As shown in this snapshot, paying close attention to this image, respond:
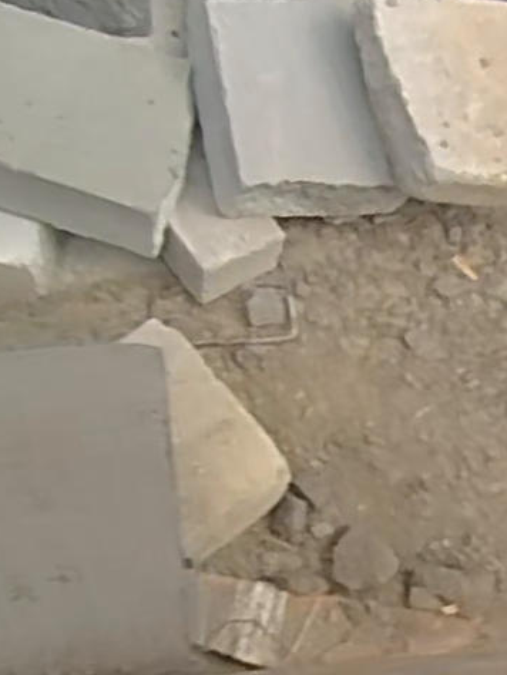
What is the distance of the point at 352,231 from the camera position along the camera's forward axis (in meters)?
1.058

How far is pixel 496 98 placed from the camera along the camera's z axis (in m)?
0.929

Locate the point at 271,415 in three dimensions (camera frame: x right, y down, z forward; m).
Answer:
(0.017, 0.077, 0.937)

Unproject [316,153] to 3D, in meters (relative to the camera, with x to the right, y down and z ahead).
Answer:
(0.064, -0.186, 0.939)

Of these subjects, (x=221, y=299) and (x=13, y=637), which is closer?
(x=13, y=637)

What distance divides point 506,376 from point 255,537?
313 millimetres

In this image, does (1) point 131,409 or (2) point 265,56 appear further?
(2) point 265,56

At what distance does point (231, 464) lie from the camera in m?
0.824

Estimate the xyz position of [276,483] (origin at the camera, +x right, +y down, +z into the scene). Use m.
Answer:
(0.020, 0.128, 0.835)

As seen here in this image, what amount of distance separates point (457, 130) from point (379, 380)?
262mm

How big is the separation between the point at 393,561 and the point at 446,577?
4.8 cm

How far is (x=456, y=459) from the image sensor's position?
92.5 centimetres

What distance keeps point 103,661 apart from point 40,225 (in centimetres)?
68.5

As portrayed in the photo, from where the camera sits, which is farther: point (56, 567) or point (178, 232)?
point (178, 232)

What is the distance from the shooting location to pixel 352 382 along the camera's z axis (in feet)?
3.169

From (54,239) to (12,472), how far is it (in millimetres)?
643

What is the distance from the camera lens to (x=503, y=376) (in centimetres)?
97.7

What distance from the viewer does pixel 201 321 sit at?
0.999 meters

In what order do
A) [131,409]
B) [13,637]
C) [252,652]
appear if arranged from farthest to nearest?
[252,652], [131,409], [13,637]

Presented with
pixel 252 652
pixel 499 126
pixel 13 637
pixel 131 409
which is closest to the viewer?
pixel 13 637

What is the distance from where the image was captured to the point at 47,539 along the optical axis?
1.111 ft

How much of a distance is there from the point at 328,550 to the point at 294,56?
19.47 inches

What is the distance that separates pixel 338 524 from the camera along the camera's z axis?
0.880m
